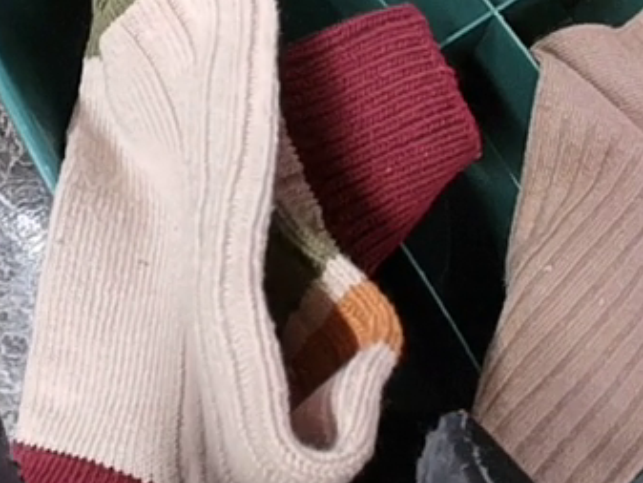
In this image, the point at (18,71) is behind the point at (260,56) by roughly 33 millimetres.
